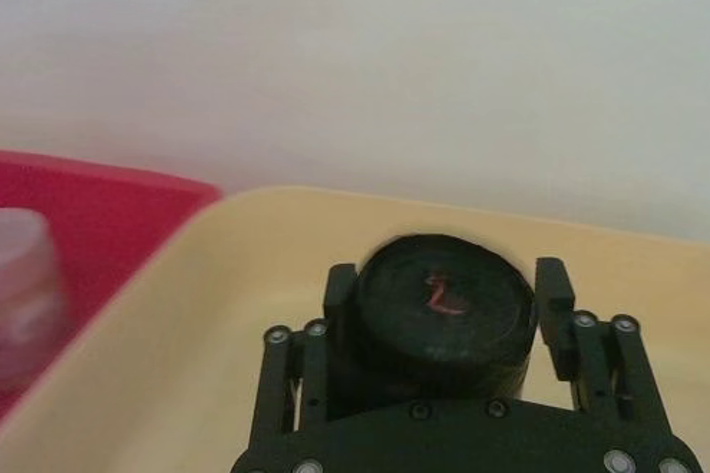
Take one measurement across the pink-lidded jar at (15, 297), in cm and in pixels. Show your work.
True size ≈ 9.0 cm
Edge pixels: (15, 208), (15, 387)
Size in the image = 387 − 208 = 179 px
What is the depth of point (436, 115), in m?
0.374
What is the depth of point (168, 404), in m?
0.263
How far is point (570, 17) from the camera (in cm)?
33.1
